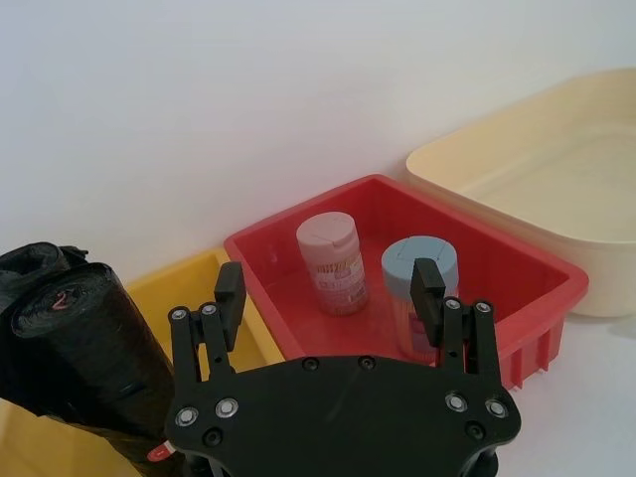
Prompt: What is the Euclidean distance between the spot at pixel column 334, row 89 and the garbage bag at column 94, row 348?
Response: 322 mm

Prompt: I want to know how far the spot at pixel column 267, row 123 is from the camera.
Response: 373 mm

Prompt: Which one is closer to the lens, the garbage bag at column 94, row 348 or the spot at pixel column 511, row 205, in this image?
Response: the garbage bag at column 94, row 348

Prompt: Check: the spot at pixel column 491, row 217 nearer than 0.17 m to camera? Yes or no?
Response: no

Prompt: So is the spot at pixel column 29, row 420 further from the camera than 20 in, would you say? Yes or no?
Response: no

